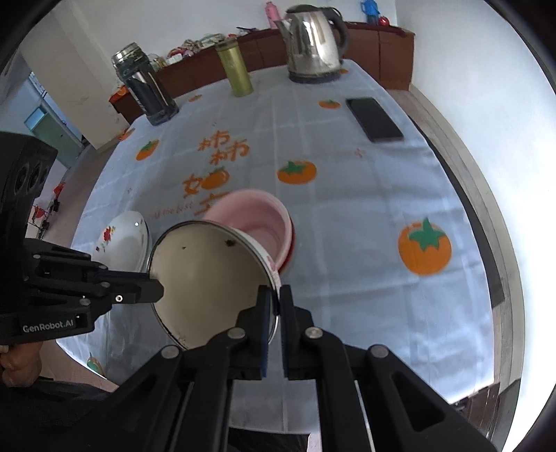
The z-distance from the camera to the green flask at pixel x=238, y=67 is 44.0 cm.
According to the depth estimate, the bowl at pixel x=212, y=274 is 16.3 cm from the camera.
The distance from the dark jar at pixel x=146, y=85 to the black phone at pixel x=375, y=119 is 65.9 cm.
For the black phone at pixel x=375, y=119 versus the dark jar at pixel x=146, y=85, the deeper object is the dark jar.
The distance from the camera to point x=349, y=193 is 29.2 cm.
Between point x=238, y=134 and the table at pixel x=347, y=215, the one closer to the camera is the table at pixel x=347, y=215.
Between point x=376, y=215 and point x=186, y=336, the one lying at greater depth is point x=376, y=215.
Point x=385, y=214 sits 26.4 cm from the camera.
